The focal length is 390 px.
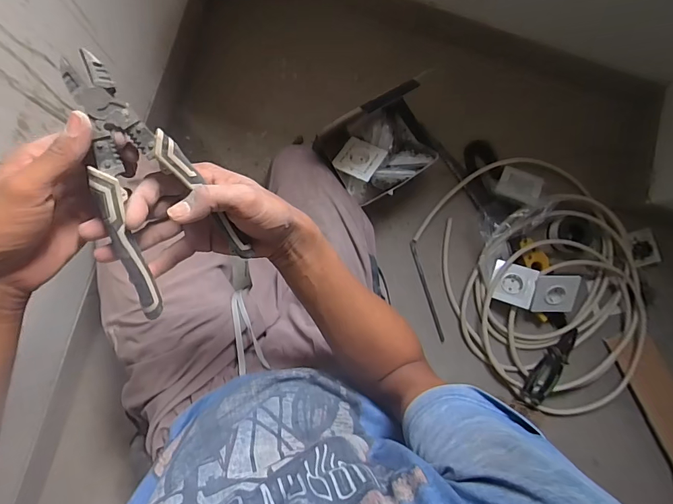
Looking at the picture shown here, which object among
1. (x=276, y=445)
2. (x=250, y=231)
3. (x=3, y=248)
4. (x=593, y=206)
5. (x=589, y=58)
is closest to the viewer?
(x=3, y=248)

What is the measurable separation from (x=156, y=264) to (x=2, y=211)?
116 millimetres

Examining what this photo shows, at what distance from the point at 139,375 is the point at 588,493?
49.8cm

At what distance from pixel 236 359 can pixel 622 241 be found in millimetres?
920

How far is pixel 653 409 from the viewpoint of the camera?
0.94 meters

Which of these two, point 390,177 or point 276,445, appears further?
point 390,177

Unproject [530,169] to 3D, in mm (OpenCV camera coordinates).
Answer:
(442, -190, 909)

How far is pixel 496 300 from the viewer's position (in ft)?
2.90

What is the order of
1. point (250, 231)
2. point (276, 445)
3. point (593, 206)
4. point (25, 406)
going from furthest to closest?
1. point (593, 206)
2. point (25, 406)
3. point (276, 445)
4. point (250, 231)

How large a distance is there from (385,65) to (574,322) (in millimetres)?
727

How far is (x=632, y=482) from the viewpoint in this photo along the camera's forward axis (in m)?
0.93

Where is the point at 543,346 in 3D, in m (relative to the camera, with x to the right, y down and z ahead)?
(0.462, 0.209, 0.910)

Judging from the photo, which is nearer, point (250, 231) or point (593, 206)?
point (250, 231)

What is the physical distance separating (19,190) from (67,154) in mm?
35

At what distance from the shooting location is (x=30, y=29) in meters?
0.39

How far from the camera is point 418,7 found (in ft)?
2.67

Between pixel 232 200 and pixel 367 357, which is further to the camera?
pixel 367 357

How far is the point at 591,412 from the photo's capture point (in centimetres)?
93.5

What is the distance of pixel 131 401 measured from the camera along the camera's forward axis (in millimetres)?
542

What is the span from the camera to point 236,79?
2.857 ft

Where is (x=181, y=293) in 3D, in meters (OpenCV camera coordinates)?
(-0.214, 0.056, 0.539)

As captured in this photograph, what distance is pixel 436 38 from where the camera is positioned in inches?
34.12

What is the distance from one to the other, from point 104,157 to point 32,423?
2.067 feet
